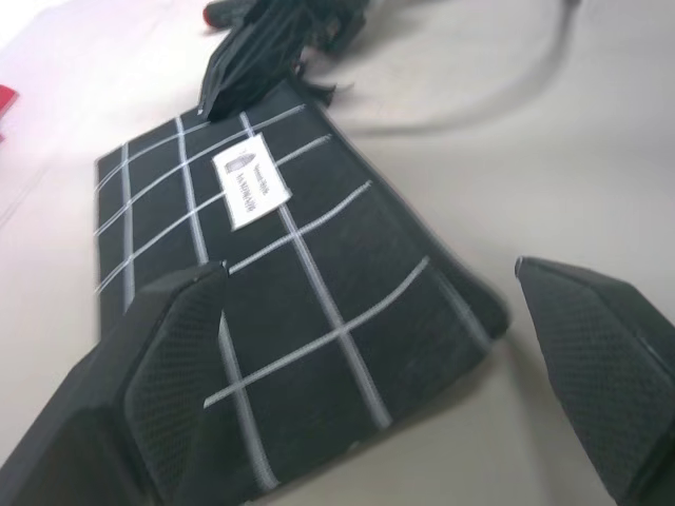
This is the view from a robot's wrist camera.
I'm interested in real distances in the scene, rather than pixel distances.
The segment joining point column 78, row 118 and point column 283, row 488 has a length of 35.7 cm.
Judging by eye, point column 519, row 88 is 17.3 cm from the camera.
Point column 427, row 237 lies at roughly 13.2 cm from the camera.
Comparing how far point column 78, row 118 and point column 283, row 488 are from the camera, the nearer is point column 283, row 488.
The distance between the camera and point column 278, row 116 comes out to 20.0 cm.
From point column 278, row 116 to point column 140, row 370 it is 16.2 cm.
